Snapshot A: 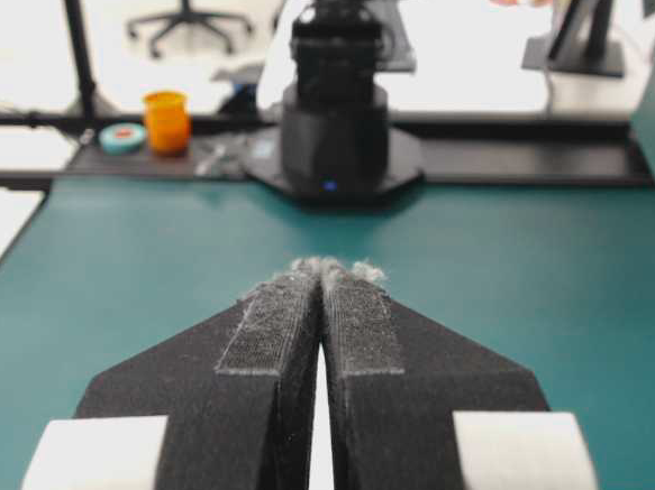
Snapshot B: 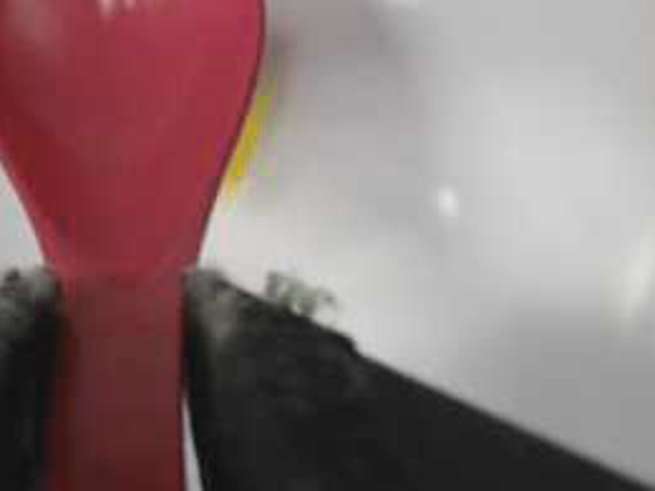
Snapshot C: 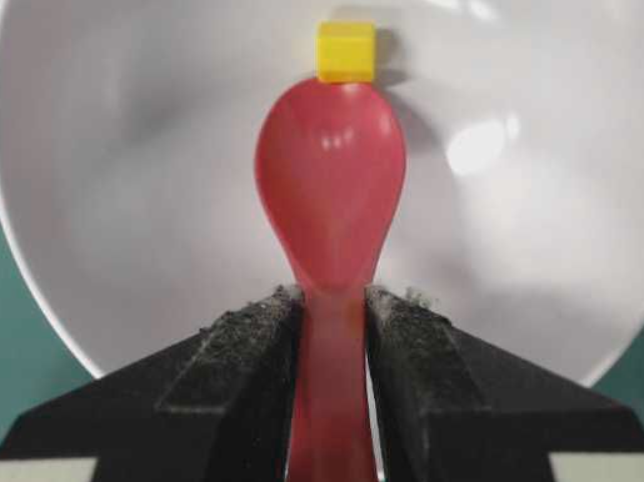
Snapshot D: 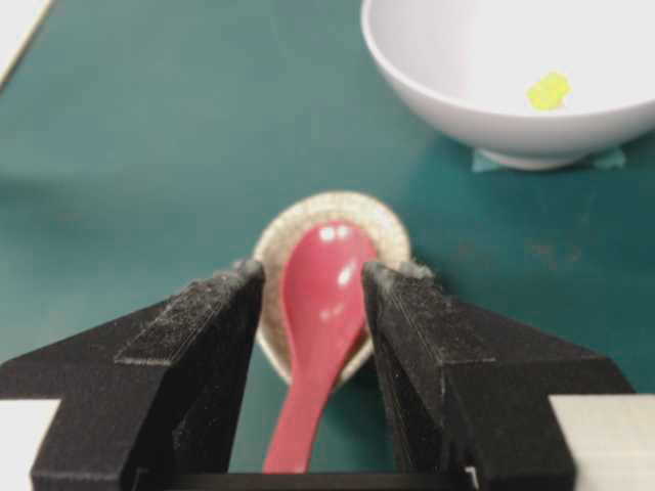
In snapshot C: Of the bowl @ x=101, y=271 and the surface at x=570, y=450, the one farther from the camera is the bowl @ x=101, y=271.
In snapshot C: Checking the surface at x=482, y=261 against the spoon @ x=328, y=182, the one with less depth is the spoon @ x=328, y=182.
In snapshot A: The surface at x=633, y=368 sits 57.3 centimetres from the camera.
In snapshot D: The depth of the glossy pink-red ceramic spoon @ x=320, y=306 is 25.2 centimetres.
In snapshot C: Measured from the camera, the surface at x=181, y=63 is 21.8 centimetres away.
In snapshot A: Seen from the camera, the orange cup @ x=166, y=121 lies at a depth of 93.3 centimetres.
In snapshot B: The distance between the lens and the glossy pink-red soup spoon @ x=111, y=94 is 18.2 centimetres.
